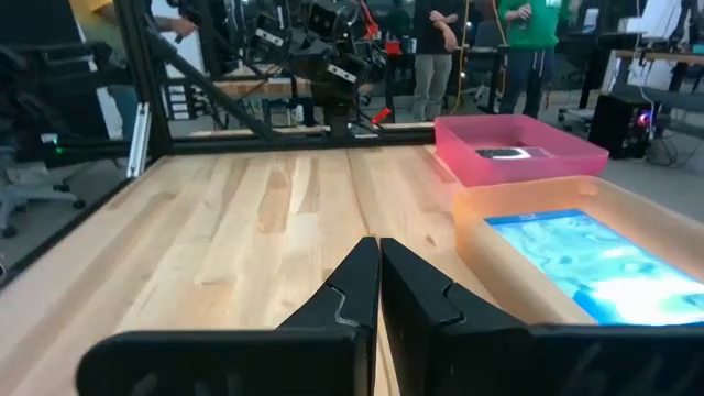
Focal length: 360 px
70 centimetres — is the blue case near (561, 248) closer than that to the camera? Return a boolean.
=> True
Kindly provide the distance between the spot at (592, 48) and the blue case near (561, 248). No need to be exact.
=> Roughly 464 centimetres.
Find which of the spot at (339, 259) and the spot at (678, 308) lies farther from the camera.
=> The spot at (339, 259).
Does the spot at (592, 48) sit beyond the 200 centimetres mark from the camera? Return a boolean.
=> True
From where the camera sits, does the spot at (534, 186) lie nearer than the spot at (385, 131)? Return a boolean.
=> True
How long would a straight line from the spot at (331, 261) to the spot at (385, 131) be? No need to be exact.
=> Roughly 46 centimetres.
